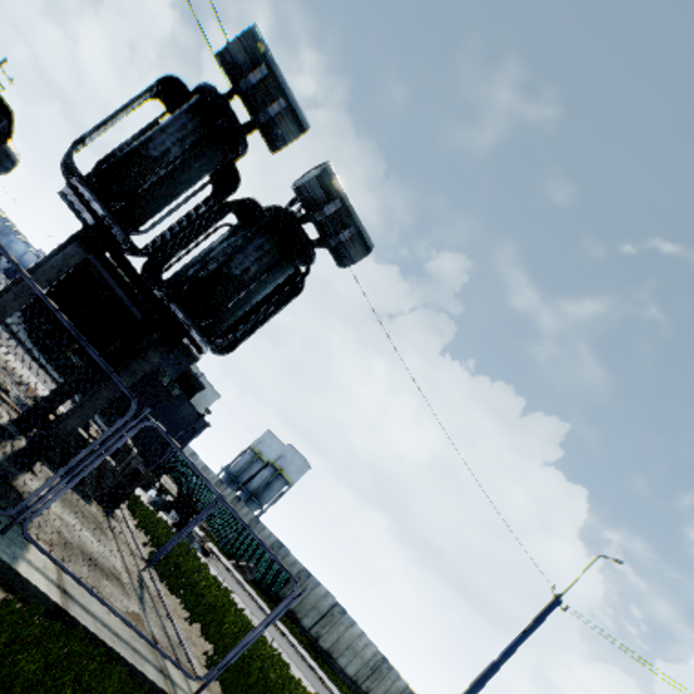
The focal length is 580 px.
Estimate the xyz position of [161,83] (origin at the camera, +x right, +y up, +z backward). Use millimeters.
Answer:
(-3309, 4533, -10482)

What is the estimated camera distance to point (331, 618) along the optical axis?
38.0 meters

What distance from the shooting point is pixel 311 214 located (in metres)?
11.0

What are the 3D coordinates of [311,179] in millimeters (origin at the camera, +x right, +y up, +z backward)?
(-719, 2861, -10665)

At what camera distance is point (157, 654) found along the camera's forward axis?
7.62m

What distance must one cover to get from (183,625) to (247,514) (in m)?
41.6

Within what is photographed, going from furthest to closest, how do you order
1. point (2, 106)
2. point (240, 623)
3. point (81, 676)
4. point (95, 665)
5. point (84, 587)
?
point (240, 623) > point (2, 106) > point (84, 587) > point (95, 665) > point (81, 676)

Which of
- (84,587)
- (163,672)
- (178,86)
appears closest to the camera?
(84,587)

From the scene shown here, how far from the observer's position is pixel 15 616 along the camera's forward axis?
4.85m

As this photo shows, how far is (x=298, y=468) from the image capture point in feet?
219

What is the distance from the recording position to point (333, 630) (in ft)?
125

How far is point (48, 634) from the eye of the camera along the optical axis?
17.9 feet

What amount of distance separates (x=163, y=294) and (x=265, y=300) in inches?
115

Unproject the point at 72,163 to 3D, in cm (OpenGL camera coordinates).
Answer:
(-471, 308, -983)

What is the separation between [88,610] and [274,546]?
4111 centimetres

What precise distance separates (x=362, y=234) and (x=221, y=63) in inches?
145

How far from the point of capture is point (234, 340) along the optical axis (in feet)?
39.5

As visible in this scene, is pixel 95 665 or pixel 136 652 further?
pixel 136 652

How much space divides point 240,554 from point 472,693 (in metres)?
25.7

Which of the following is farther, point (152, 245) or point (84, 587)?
point (152, 245)

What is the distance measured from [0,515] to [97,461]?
1.45 metres

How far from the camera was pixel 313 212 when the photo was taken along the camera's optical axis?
10985 mm

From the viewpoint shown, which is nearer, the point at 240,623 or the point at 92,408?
the point at 92,408
